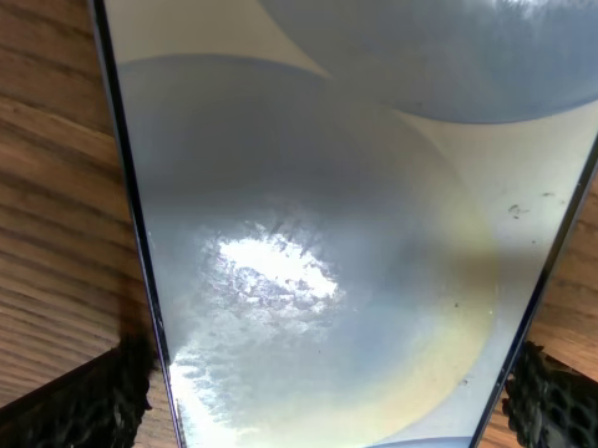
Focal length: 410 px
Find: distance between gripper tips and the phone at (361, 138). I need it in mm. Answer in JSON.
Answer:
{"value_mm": 56}
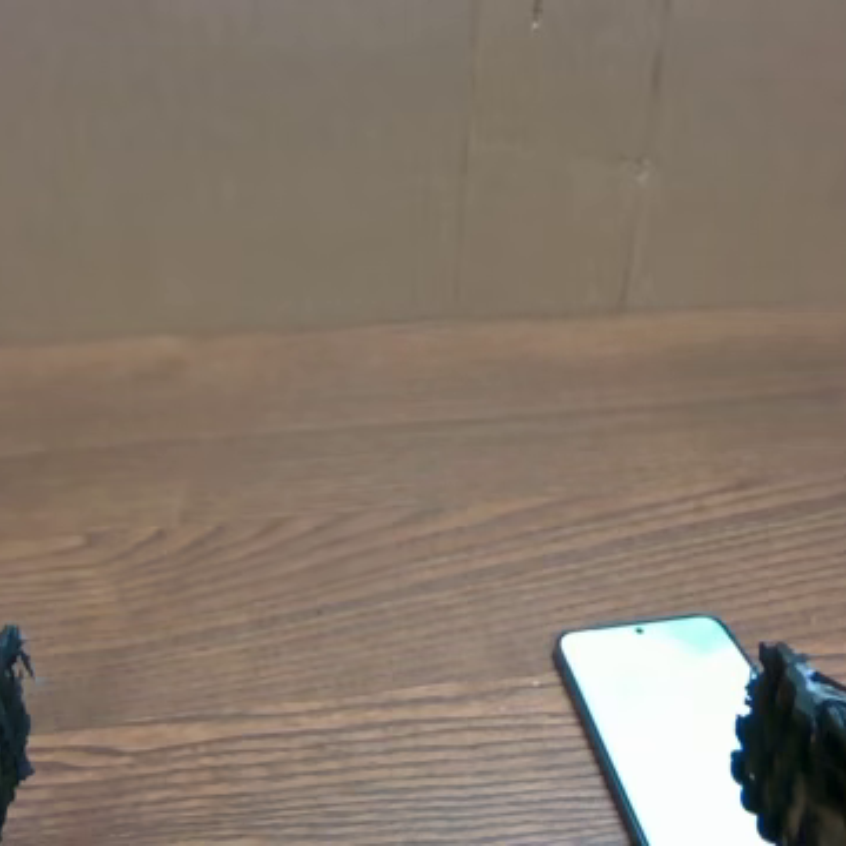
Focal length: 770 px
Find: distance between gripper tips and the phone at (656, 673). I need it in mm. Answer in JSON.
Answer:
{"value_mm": 247}
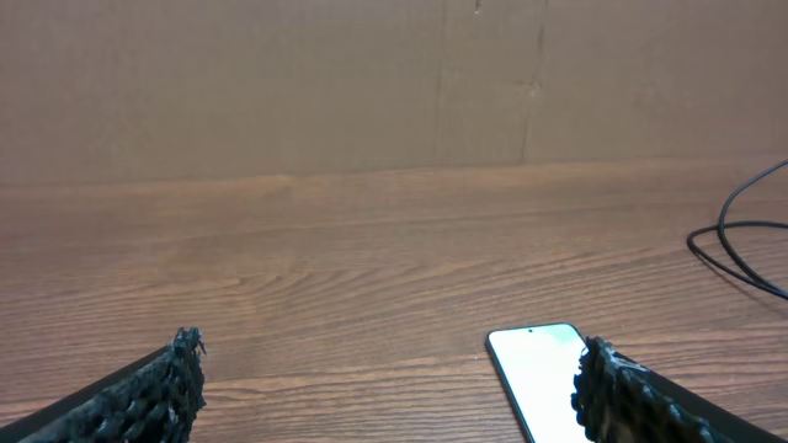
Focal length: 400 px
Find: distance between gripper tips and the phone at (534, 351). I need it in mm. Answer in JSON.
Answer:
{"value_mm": 247}
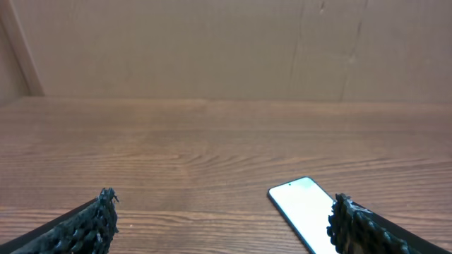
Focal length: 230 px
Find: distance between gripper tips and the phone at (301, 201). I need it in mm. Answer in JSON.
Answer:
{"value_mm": 246}
